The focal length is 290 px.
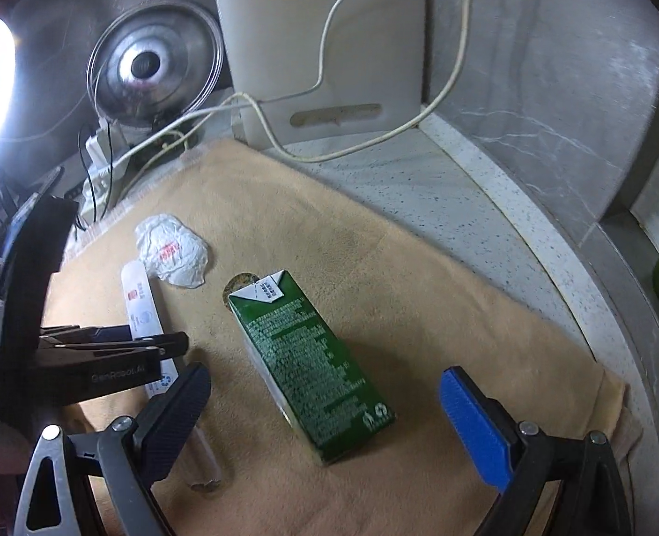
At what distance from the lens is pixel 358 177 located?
355 millimetres

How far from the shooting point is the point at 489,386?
0.177 metres

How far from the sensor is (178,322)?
0.227m

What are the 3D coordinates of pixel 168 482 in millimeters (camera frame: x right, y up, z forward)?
(-114, -150, 140)

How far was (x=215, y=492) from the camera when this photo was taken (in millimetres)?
139

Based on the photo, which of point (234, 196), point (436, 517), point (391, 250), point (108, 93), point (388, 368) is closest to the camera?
point (436, 517)

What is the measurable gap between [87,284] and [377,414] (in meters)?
0.341

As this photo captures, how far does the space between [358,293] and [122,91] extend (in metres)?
0.606

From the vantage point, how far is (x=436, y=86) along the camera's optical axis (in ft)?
1.189

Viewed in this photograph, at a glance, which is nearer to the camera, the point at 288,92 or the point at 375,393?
the point at 375,393

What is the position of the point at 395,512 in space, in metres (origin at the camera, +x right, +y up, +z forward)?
(0.042, -0.149, 0.128)

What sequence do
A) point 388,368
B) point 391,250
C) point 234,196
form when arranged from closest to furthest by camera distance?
point 388,368 → point 391,250 → point 234,196

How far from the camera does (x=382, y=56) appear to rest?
0.334 m

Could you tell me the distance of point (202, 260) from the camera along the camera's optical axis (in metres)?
0.259

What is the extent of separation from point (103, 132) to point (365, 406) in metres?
0.502

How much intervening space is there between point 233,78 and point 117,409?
413 mm

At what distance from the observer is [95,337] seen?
0.542 feet

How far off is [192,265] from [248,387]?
131 millimetres

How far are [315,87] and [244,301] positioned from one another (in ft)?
1.027

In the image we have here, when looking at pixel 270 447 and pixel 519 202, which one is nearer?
pixel 270 447

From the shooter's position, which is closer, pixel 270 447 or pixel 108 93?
pixel 270 447

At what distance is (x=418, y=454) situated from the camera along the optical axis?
153mm

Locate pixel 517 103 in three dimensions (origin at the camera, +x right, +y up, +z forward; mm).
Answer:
(211, 187, 237)
